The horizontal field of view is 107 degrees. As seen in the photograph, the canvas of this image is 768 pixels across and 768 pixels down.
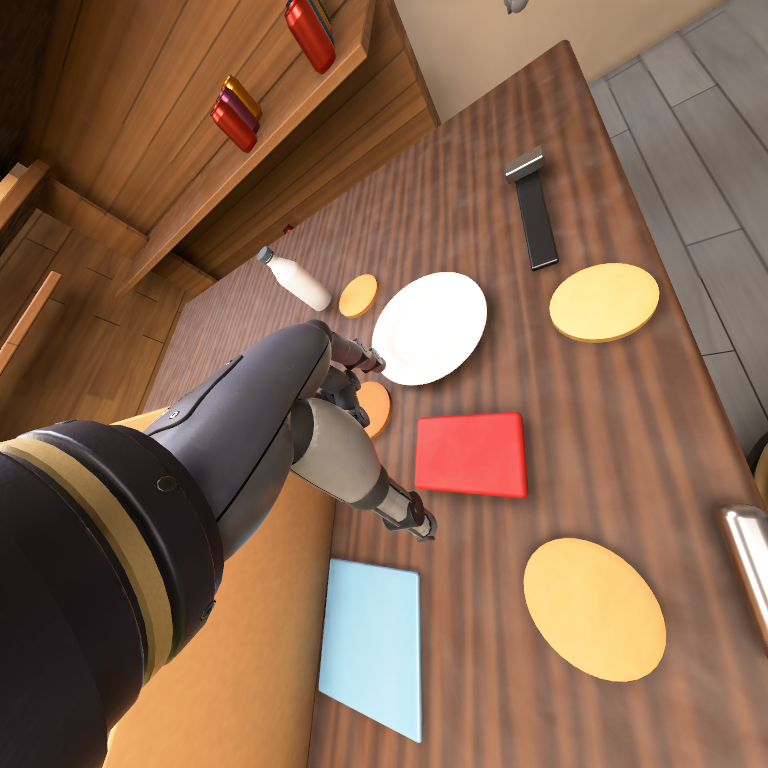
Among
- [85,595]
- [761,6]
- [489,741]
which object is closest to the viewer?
[85,595]

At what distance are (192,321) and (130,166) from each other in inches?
30.11

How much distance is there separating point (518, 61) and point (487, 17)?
0.215 m

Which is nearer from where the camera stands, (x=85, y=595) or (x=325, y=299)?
(x=85, y=595)

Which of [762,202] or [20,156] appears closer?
[762,202]

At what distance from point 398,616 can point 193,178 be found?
1.675 metres

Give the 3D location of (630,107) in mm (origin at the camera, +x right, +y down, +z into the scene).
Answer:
(1004, -1127, 1157)

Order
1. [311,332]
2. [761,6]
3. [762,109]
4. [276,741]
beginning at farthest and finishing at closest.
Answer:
[761,6] > [762,109] > [276,741] > [311,332]

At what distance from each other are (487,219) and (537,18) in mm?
1498

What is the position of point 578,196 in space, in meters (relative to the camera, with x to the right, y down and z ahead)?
(0.245, -0.236, 0.358)

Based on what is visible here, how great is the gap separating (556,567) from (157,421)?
299 millimetres

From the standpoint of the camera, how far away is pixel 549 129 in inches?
16.60

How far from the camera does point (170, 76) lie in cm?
92.1

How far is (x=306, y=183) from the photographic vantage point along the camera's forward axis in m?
1.212

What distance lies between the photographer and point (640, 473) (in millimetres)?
238

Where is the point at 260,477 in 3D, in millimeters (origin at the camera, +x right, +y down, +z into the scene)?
(-33, 25, 76)

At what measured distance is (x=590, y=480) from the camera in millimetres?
255

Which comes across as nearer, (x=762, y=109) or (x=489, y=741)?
(x=489, y=741)

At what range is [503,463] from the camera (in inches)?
11.13

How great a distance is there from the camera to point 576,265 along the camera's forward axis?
32.9 centimetres

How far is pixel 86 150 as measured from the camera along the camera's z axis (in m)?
1.138

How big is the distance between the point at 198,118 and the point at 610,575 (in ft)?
5.256

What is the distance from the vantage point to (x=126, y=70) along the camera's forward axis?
2.996ft
